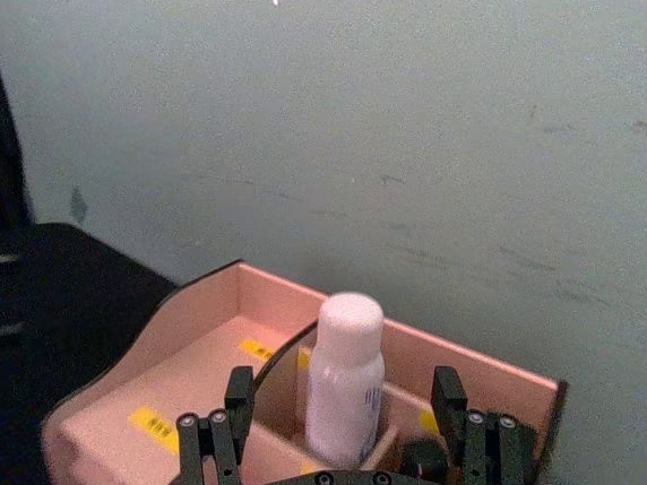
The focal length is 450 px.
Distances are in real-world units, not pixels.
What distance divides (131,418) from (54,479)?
0.221 ft

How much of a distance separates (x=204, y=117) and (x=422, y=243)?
29.0 cm

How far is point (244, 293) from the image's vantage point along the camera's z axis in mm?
412

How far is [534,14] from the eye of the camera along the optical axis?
0.906ft

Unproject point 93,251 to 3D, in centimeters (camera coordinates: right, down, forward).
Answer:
(-37.7, 1.5, 72.6)

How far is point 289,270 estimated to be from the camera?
49.4 cm

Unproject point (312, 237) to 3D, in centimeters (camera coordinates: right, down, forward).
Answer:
(-1.1, -0.5, 45.7)

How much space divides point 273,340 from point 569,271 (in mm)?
240

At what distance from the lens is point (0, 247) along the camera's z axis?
2.377 ft

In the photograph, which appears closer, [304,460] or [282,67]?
[304,460]

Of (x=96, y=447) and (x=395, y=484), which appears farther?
(x=96, y=447)

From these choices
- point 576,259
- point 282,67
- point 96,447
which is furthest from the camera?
point 282,67

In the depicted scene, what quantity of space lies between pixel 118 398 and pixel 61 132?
59.4 cm

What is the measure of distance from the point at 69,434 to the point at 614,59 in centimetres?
41.1

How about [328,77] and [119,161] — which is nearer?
[328,77]

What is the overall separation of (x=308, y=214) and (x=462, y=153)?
0.565 ft

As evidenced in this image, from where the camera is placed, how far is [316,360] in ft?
0.82

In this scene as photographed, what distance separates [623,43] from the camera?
0.25 m

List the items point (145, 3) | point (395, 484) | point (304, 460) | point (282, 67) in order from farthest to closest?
point (145, 3), point (282, 67), point (304, 460), point (395, 484)

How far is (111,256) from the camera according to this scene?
712mm

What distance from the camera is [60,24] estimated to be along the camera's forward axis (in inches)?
25.08

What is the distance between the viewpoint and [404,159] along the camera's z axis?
0.37 meters

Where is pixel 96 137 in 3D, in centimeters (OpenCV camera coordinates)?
(-34.5, -16.0, 67.1)
